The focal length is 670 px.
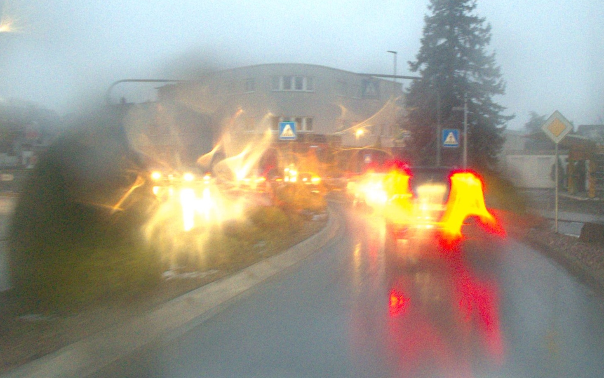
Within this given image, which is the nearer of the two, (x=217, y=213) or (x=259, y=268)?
(x=259, y=268)

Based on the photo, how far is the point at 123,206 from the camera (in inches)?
264

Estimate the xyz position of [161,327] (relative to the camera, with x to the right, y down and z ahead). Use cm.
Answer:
(-132, 125, 641)

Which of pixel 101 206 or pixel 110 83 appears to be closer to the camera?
pixel 101 206

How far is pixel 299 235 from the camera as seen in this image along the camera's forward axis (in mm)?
14145

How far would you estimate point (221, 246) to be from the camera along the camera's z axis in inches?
371

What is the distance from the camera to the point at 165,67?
114ft

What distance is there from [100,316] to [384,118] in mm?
66418

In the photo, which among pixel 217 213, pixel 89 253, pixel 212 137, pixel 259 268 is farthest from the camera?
pixel 212 137

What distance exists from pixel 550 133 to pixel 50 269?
13.0 metres

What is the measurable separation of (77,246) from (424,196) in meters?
7.38

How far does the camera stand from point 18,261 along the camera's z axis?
6752mm

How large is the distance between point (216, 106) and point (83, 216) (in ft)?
203

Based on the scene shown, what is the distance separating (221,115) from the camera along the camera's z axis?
66.4 m

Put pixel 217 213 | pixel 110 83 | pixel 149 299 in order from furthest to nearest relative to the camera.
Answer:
pixel 110 83, pixel 217 213, pixel 149 299

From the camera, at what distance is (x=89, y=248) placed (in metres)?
6.53

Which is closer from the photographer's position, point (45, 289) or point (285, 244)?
point (45, 289)

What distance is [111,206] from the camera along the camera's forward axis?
6.67 m

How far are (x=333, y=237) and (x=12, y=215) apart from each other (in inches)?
364

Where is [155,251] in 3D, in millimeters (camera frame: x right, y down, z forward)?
(-1498, 604, 6936)

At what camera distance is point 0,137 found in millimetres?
46667

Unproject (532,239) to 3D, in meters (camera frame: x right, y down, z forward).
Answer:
(5.25, 1.11, 14.96)

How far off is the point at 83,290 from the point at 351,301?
3.04 m
